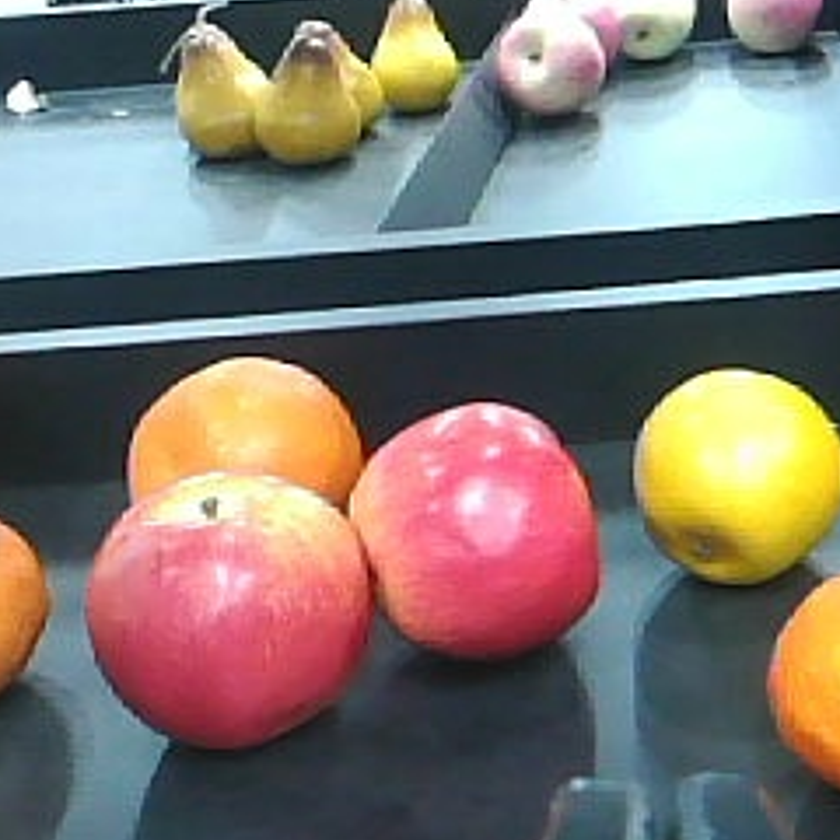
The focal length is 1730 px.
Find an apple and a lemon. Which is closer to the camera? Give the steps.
Apple: pixel (229, 593), depth ≈ 57.7 cm
Lemon: pixel (736, 460), depth ≈ 65.5 cm
Comparison: 57.7 < 65.5
Closer: apple
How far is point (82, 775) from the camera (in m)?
0.605
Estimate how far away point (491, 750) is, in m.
0.600
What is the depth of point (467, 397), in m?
0.804
